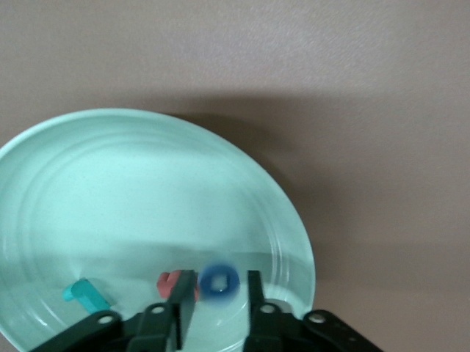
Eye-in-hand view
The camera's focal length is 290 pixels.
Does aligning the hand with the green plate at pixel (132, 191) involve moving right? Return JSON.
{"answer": false}
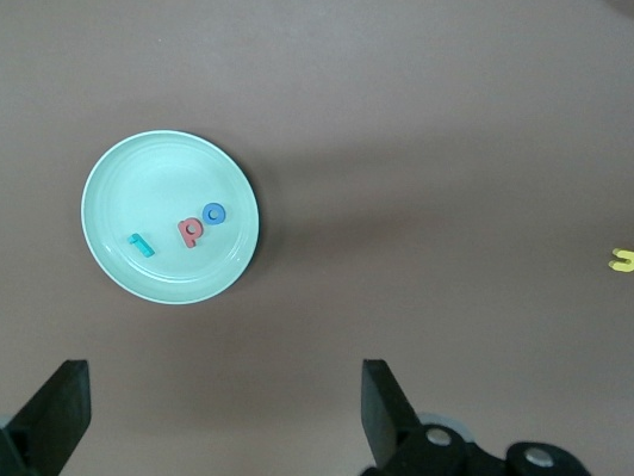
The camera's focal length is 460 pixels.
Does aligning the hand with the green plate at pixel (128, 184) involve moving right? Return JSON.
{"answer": false}
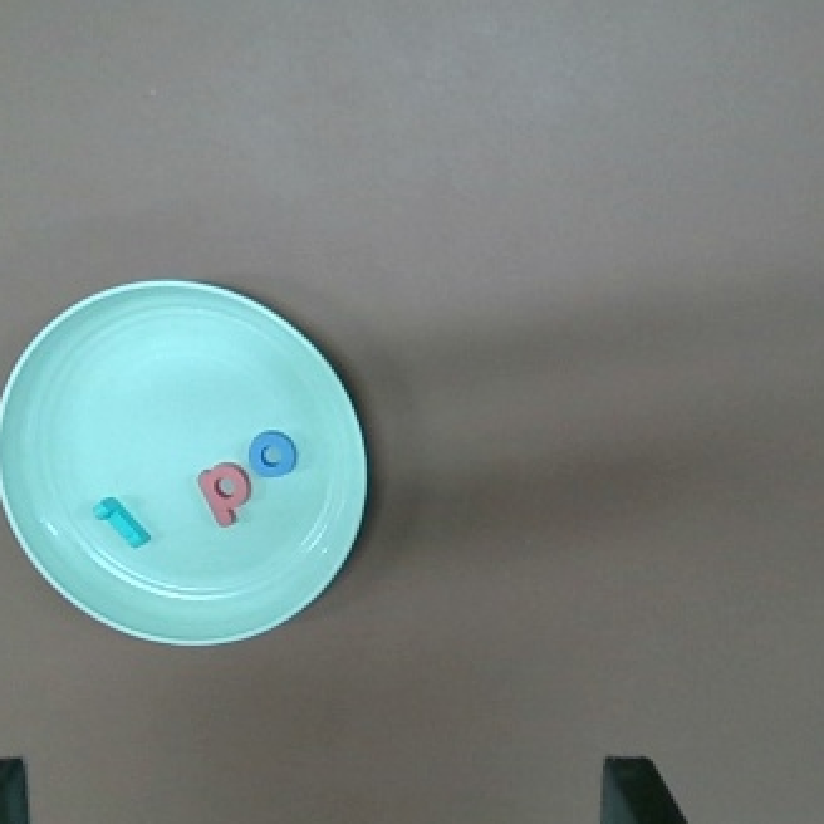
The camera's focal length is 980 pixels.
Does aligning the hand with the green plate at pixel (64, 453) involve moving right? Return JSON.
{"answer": false}
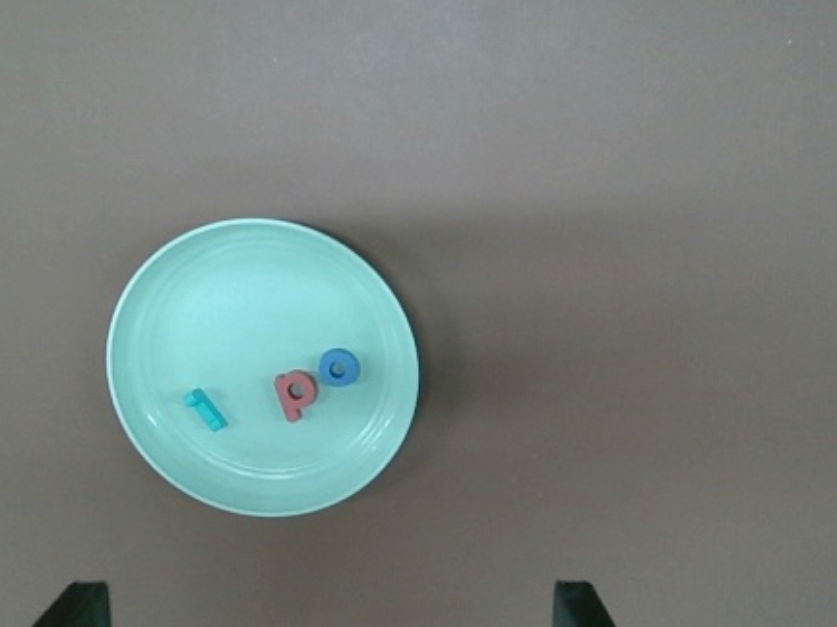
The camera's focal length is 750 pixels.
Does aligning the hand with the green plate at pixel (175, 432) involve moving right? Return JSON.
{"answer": false}
